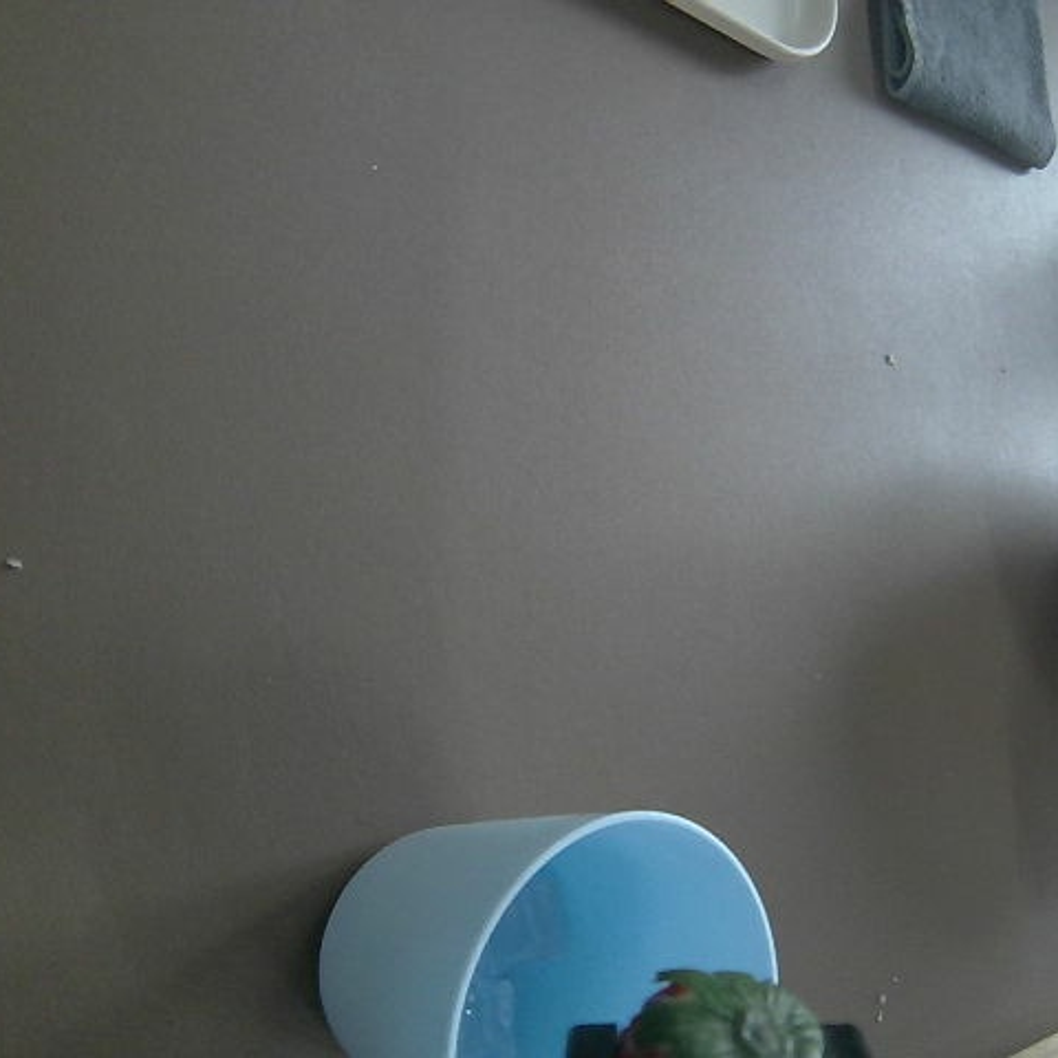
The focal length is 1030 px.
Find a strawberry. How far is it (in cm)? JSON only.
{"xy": [728, 1021], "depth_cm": 13.3}
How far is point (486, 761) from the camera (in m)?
0.271
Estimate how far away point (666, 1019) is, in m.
0.134
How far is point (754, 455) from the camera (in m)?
0.352
